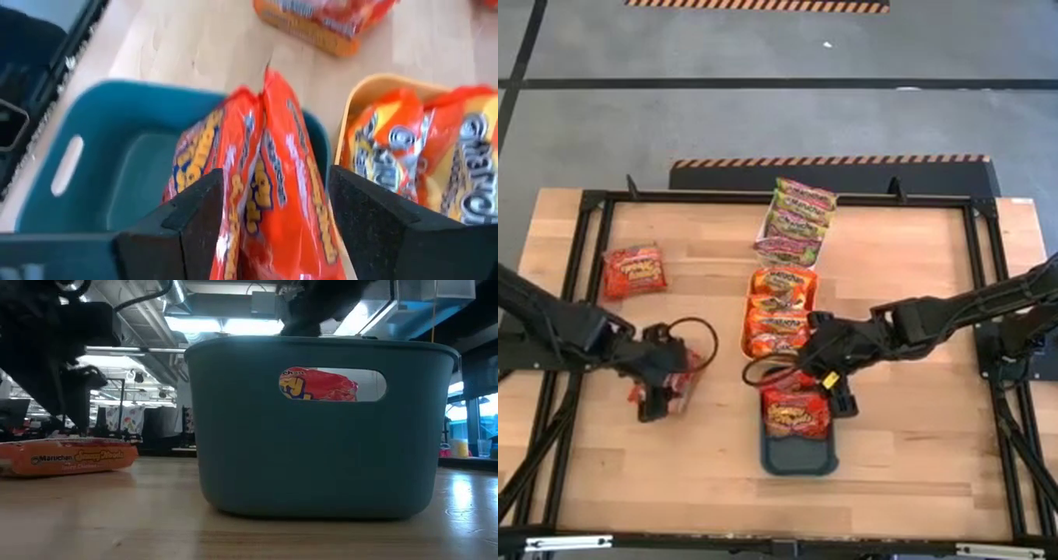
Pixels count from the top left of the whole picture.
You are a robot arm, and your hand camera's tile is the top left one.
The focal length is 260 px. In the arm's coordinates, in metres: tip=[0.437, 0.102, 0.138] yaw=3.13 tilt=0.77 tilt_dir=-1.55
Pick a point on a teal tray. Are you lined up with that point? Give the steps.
Teal tray: pixel (102, 148)
Going straight down, the gripper lands at: (268, 203)
Error right in the image ≈ -0.148 m
Error up in the image ≈ 0.060 m
Image right, in the arm's axes = (cos(yaw), sin(yaw)) = (cos(3.13), sin(3.13)) = (-1.000, 0.012)
Image up, in the arm's axes = (-sin(yaw), cos(yaw)) = (-0.012, -1.000)
Move = error right * image right + error up * image up = -0.148 * (-1.000, 0.012) + 0.060 * (-0.012, -1.000) = (0.147, -0.062) m
Goal = tip + move = (0.437, 0.102) + (0.147, -0.062) = (0.584, 0.040) m
Distance to move = sqrt(0.147^2 + (-0.062)^2) = 0.160 m
Lined up (within 0.02 m)? 0.160 >= 0.02, so no
